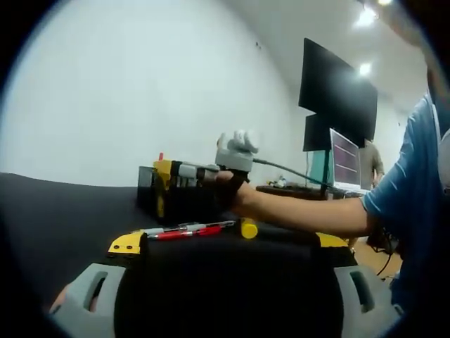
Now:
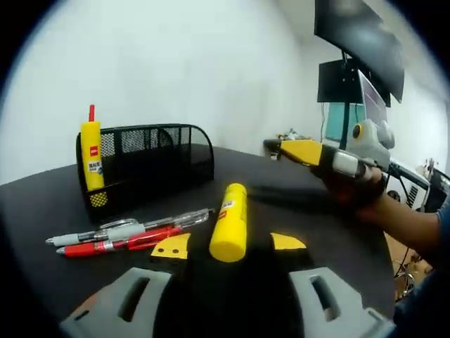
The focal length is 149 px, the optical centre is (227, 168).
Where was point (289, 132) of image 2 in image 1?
[278, 179]
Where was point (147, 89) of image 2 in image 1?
[170, 138]
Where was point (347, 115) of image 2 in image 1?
[327, 161]
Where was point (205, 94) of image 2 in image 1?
[212, 147]
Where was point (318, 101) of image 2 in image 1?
[304, 150]
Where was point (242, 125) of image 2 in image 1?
hidden
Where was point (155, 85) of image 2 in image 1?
[177, 136]
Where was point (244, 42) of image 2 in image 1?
[244, 100]
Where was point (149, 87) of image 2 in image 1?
[172, 137]
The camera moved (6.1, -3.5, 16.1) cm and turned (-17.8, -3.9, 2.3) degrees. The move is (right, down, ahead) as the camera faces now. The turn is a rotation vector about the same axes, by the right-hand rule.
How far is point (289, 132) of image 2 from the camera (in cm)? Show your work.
Match in image 1: (278, 179)
Lens distortion: too large to triangulate
Depth: about 150.8 cm
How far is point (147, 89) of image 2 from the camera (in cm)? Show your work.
Match in image 1: (170, 138)
Lens distortion: too large to triangulate
Depth: about 42.6 cm
